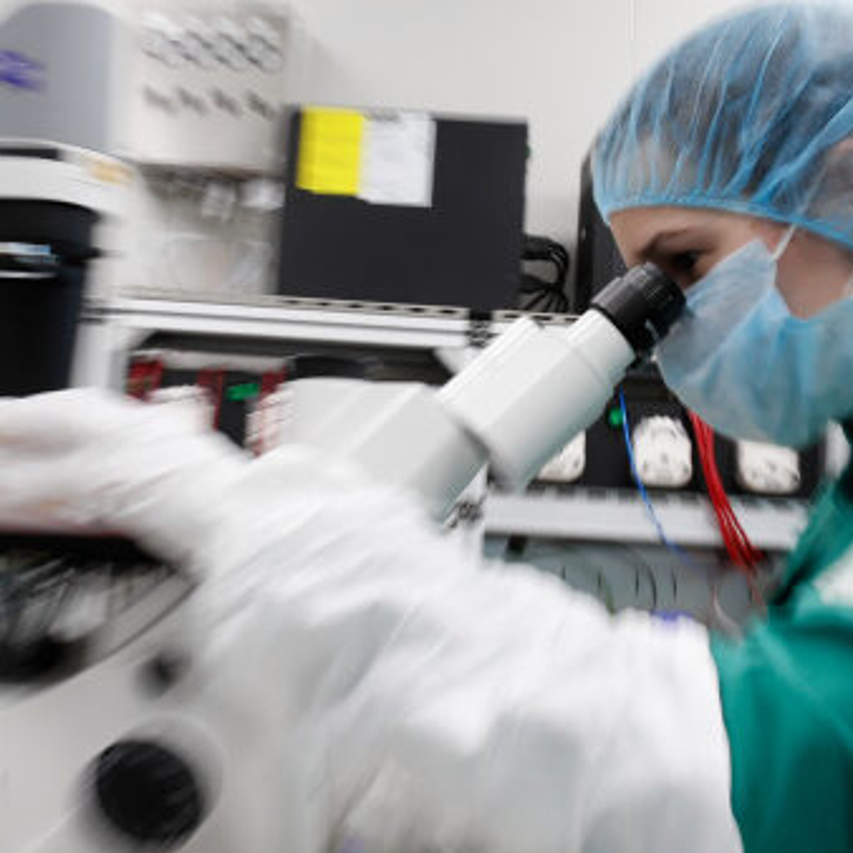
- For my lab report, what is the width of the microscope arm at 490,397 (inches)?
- Roughly 2.9 inches.
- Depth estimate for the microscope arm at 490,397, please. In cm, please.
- 59.0 centimeters from the camera.
